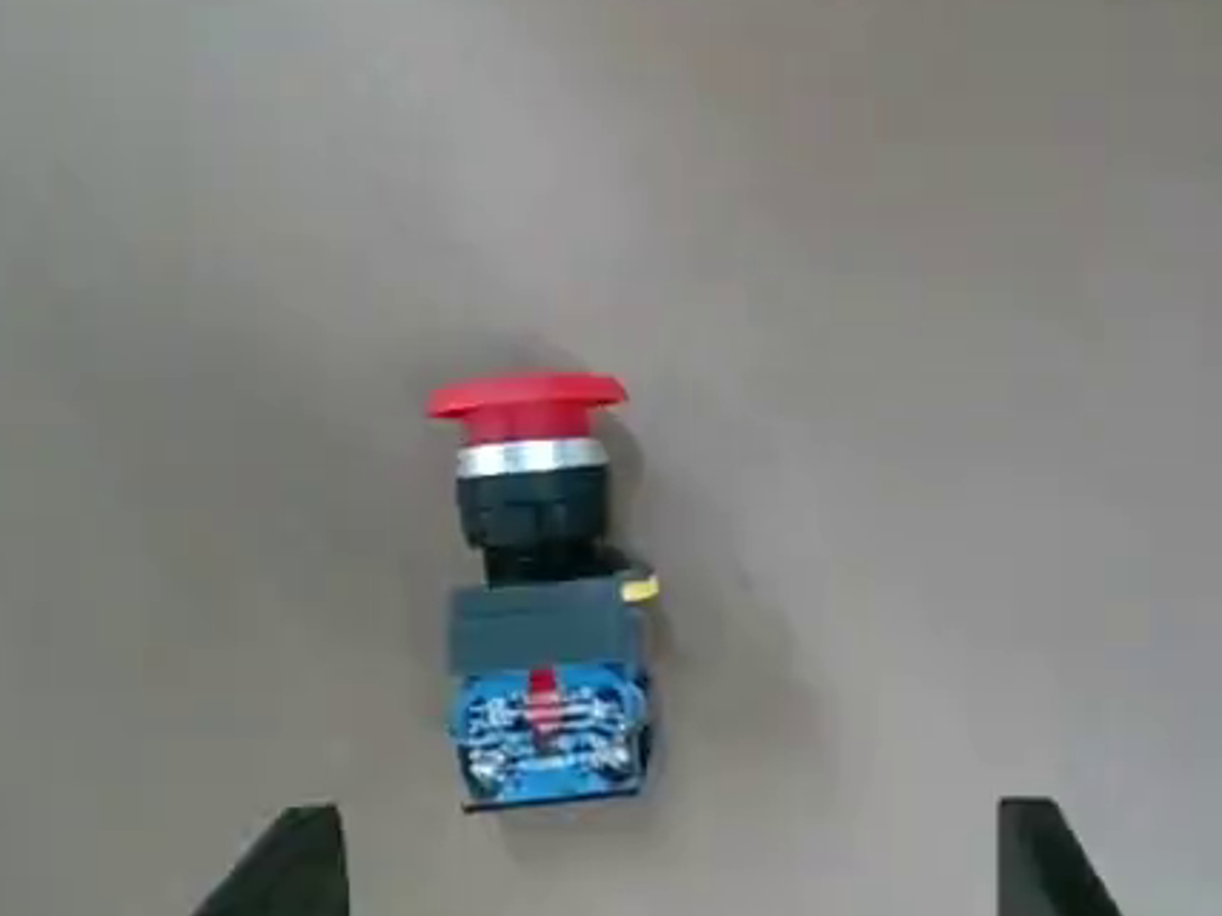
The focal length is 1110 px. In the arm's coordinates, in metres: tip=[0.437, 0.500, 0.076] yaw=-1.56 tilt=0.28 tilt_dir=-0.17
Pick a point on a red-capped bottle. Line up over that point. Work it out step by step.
Red-capped bottle: pixel (536, 591)
Where the gripper would land: (684, 749)
Error right in the image ≈ -0.026 m
Error up in the image ≈ 0.031 m
Image right, in the arm's axes = (cos(yaw), sin(yaw)) = (cos(-1.56), sin(-1.56)) = (0.011, -1.000)
Image up, in the arm's axes = (-sin(yaw), cos(yaw)) = (1.000, 0.011)
Move = error right · image right + error up · image up = -0.026 · (0.011, -1.000) + 0.031 · (1.000, 0.011) = (0.031, 0.026) m
Goal = tip + move = (0.437, 0.500) + (0.031, 0.026) = (0.468, 0.526) m
Distance to move = √(0.031² + 0.026²) = 0.040 m
Lined up before moving (within 0.02 m)? 0.040 ≥ 0.02, so no
